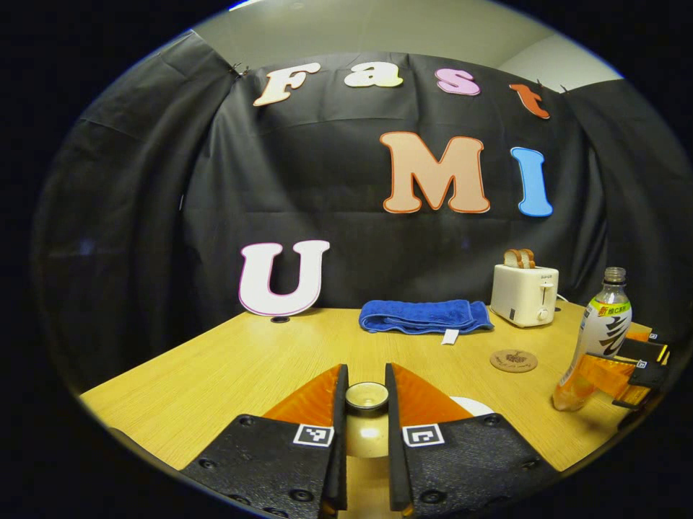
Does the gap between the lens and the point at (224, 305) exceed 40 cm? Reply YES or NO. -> YES
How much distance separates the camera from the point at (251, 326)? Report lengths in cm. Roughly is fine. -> 56 cm
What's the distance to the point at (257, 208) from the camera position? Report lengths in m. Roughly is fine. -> 0.84 m
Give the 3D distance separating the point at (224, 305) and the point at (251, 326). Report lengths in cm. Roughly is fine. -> 31 cm
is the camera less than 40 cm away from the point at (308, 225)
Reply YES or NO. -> NO
